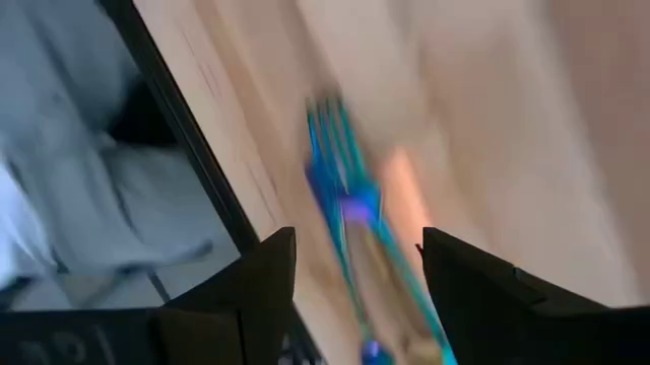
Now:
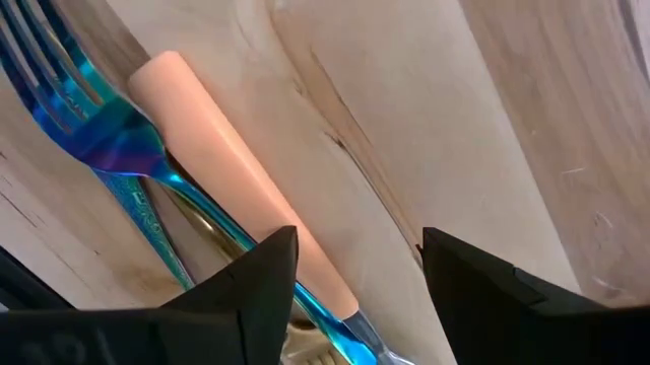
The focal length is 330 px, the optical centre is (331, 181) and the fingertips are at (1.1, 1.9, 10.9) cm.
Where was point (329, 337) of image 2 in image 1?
[439, 345]
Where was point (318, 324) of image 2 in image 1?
[432, 334]
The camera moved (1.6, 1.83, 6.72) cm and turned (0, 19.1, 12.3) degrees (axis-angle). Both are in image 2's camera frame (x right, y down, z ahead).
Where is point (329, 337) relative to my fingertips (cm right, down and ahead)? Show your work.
Match in image 1: (439, 345)
Lens distortion: small
Without the rotation = (439, 345) rotated by (0, -19.1, -12.3) degrees = (356, 321)
Disparity in x = 356 - 329 = 27 px
Pixels from centre = 356 - 331 = 25 px
Depth = (focal length * move right - pixels from centre * move ahead) / disparity = (330 * 1.6 - 25 * 6.72) / 27 = (528 - 168) / 27 = 360 / 27 = 13.3 cm
Right of the camera = (x - centre x) * depth / focal length = (329 - 331) * 13.3 / 330 = -0.1 cm
Down from the camera = (y - centre y) * depth / focal length = (337 - 181) * 13.3 / 330 = 6.3 cm
From the fingertips = (right, down, depth) - fingertips = (-0.1, 6.3, 13.3) - (1.1, 1.9, 10.9) = (-1.2, 4.4, 2.4) cm
Would closing now pinch that exact spot? no
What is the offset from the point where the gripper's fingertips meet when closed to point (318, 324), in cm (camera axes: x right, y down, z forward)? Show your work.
Match in image 1: (432, 334)
Lens distortion: small
Without the rotation = (432, 334) rotated by (0, -19.1, -12.3) degrees = (348, 313)
Disparity in x = 348 - 318 = 30 px
Pixels from centre = 348 - 331 = 17 px
Depth = (focal length * move right - pixels from centre * move ahead) / disparity = (330 * 1.6 - 17 * 6.72) / 30 = (528 - 114.24) / 30 = 413.76 / 30 = 13.8 cm
Right of the camera = (x - centre x) * depth / focal length = (318 - 331) * 13.8 / 330 = -0.5 cm
Down from the camera = (y - centre y) * depth / focal length = (324 - 181) * 13.8 / 330 = 6.0 cm
From the fingertips = (right, down, depth) - fingertips = (-0.5, 6.0, 13.8) - (1.1, 1.9, 10.9) = (-1.6, 4.1, 2.9) cm
Would closing now pinch that exact spot? no
